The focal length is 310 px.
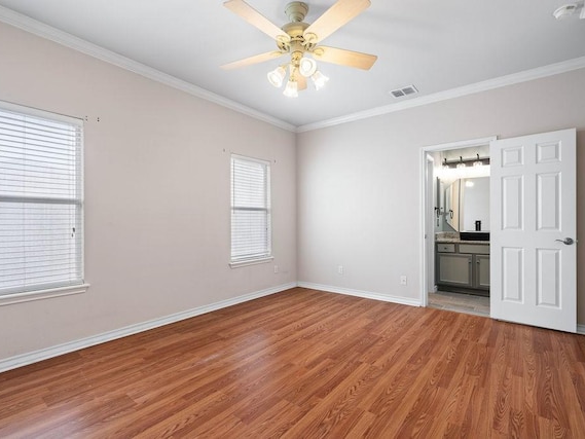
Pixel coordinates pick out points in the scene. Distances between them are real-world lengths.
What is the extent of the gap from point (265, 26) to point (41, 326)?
298cm

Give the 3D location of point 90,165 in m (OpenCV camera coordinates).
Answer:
(-1.89, -0.51, 2.86)

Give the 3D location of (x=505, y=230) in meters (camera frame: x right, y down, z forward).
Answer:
(2.42, 0.13, 3.50)

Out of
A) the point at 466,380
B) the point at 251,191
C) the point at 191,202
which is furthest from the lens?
the point at 251,191

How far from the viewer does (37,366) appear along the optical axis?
2471 mm

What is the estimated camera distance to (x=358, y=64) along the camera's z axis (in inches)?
98.8

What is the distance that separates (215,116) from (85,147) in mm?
1664

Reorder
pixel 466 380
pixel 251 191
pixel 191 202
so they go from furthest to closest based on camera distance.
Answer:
pixel 251 191 → pixel 191 202 → pixel 466 380

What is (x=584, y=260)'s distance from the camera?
3.12m

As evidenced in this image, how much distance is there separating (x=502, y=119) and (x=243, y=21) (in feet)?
10.1

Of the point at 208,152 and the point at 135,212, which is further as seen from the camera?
the point at 208,152

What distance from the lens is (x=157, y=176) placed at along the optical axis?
339 centimetres

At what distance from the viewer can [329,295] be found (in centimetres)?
478

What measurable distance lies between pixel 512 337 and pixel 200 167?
3899 millimetres

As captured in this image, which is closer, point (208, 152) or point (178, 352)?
point (178, 352)

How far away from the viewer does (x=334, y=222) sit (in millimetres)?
4992

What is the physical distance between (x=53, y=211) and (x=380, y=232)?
152 inches

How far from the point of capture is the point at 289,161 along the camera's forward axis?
17.4ft

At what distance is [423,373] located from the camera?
7.80ft

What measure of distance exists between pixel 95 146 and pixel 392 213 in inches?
145

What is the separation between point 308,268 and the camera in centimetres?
531

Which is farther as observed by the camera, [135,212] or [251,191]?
[251,191]

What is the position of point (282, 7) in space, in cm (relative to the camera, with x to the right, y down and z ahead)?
(-8, -164, 238)
